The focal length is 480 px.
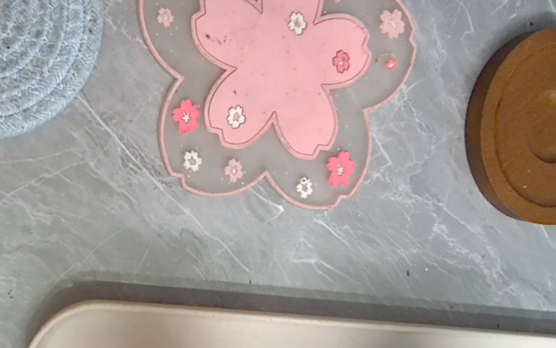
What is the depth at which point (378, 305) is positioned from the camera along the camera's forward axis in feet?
0.992

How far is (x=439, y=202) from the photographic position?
314 mm

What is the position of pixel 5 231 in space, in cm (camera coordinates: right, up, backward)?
(-13.3, -2.6, -21.3)

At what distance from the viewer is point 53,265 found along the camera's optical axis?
0.732ft

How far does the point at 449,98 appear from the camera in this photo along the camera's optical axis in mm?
310

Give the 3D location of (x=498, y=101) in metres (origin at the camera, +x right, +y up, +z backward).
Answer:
(0.120, 0.039, -0.310)

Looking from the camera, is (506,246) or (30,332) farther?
(506,246)

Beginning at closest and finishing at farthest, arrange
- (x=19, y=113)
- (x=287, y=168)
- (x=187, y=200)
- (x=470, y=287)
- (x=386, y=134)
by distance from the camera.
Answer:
(x=19, y=113), (x=187, y=200), (x=287, y=168), (x=386, y=134), (x=470, y=287)

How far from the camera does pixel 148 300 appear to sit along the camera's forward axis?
245 millimetres

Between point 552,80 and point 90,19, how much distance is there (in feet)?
0.887

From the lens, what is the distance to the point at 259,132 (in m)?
0.262

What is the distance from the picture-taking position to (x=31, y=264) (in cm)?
21.9

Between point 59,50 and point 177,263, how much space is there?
11.6 centimetres

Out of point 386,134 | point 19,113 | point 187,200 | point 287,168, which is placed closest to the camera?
point 19,113

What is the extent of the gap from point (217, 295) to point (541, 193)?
205 millimetres

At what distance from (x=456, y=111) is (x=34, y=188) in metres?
0.242

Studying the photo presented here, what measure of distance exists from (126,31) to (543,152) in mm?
259

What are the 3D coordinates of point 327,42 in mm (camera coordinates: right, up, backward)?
(23, 67, -273)

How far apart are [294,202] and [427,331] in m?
0.104

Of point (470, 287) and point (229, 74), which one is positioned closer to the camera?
point (229, 74)

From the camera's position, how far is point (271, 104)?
0.263 m

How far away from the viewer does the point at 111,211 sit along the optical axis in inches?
9.18

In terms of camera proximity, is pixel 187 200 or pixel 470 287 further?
pixel 470 287
